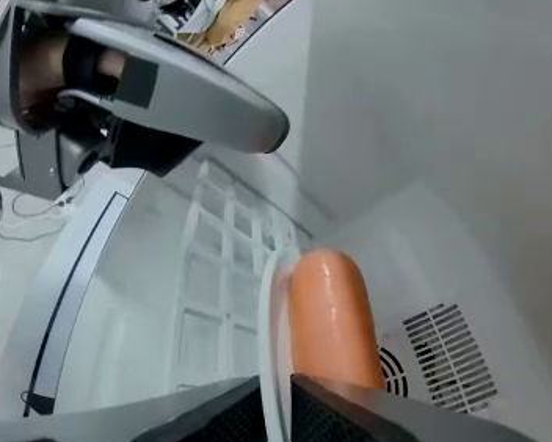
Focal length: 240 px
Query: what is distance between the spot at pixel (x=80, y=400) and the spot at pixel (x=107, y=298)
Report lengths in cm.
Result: Approx. 14.3 cm.
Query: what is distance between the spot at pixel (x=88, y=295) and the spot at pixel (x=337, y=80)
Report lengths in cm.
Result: Approx. 38.4 cm.
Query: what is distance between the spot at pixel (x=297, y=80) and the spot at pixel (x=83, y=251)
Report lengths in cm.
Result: Approx. 42.8 cm.
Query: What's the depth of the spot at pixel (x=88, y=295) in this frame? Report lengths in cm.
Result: Approx. 26.8 cm.
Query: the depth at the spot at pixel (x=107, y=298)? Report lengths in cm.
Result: Approx. 28.5 cm.
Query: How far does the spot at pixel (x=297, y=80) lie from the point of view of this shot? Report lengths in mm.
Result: Approx. 173 mm.
